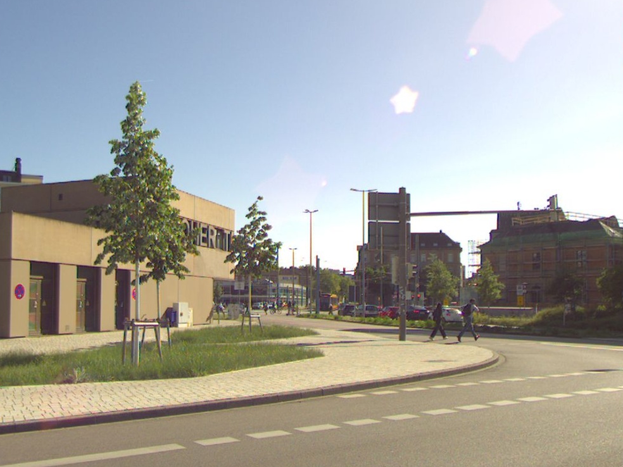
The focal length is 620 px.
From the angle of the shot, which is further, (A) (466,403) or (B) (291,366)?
(B) (291,366)

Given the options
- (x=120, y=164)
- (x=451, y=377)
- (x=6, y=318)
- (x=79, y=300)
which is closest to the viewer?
(x=451, y=377)

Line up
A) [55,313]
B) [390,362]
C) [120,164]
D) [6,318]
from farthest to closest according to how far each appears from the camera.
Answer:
[55,313] → [6,318] → [390,362] → [120,164]

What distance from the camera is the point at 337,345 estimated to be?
20.1 m

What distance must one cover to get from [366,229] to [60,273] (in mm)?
13004

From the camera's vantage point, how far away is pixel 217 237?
4158 cm

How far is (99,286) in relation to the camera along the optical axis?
27201 millimetres

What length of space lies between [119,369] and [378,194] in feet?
58.6

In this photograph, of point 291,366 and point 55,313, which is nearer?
point 291,366

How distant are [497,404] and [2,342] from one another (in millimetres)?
16130

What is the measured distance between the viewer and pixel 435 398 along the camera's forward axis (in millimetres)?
9288

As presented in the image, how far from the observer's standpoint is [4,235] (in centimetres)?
2172

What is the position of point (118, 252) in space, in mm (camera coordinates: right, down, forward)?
(-4082, 377, 12739)

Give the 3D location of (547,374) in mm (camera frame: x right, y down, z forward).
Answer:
(4446, 2621, 12707)

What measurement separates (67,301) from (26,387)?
16.8 meters

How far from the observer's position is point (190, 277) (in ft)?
120

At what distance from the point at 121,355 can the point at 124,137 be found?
4.81 meters

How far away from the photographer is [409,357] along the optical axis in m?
15.6

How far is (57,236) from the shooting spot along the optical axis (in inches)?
960

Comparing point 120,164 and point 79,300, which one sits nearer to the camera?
point 120,164

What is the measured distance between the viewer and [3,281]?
71.0 ft

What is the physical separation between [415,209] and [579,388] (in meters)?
17.3

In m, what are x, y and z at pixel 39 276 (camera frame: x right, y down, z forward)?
(-10.98, 1.62, 23.84)
